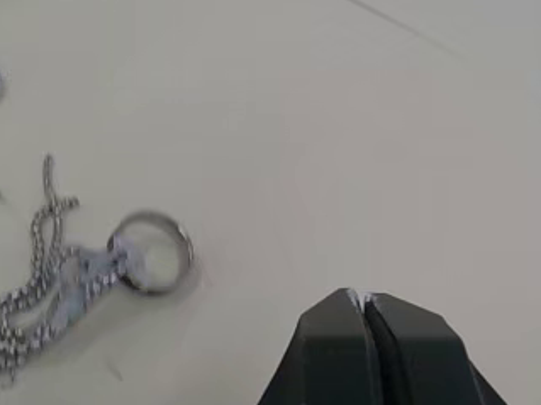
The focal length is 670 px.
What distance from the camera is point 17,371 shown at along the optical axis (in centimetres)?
14.0

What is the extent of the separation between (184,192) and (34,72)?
2.31 inches

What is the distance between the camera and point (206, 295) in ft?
0.542

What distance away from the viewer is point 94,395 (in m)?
0.141

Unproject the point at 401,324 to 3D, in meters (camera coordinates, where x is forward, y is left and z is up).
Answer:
(0.079, -0.016, -0.015)

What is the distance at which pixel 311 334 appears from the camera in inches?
3.00

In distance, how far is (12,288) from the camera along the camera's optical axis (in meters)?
0.153

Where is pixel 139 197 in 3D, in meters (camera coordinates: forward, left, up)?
(0.180, 0.034, 0.001)

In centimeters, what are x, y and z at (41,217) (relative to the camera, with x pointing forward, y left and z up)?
(16.7, 5.6, -0.4)

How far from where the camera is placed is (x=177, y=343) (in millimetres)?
154

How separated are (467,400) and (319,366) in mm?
16

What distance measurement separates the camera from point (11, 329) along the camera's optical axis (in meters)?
0.145

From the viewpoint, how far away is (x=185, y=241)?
0.569ft

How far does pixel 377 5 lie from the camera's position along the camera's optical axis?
280mm
